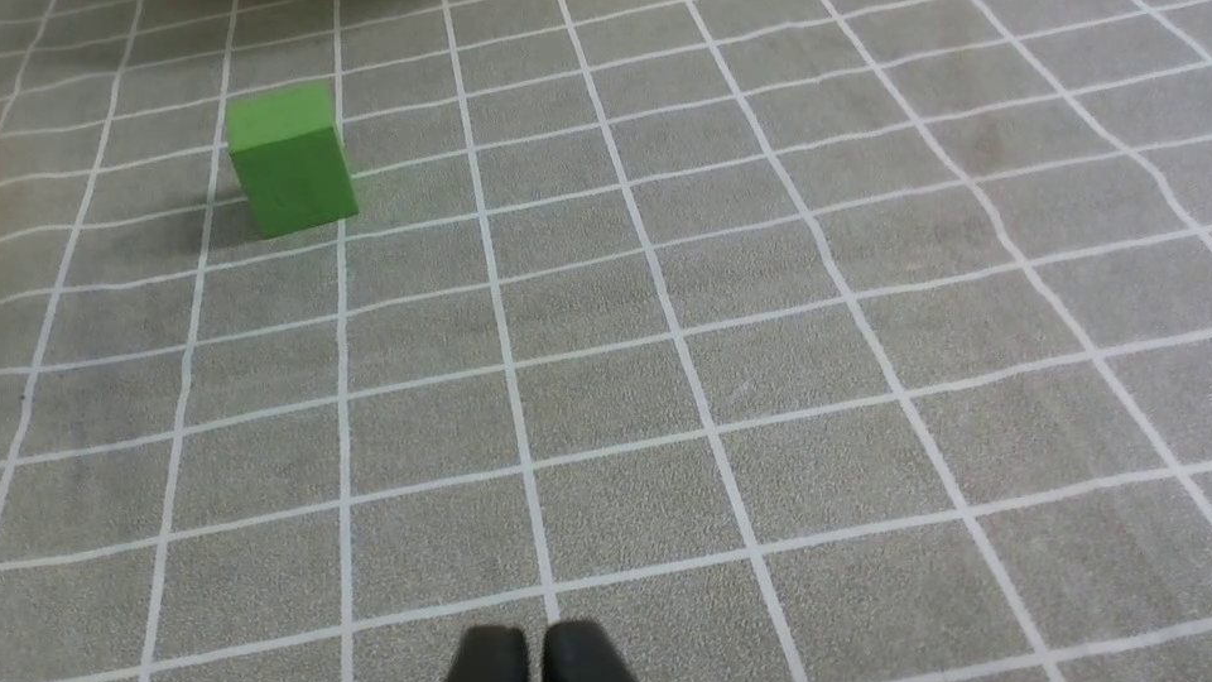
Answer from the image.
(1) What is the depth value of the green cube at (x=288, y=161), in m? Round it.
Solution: 0.36 meters
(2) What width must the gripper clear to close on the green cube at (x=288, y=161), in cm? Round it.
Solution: 3 centimeters
